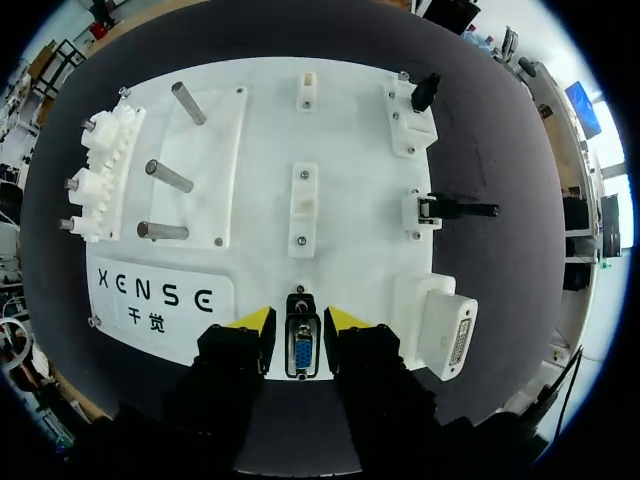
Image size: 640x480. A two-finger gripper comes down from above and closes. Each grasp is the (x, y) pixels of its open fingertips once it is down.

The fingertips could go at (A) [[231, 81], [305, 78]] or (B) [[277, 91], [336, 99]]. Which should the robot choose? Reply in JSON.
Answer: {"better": "B", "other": "finger_hits_object"}

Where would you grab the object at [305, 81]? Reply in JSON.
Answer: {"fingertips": [[282, 90], [330, 93]]}

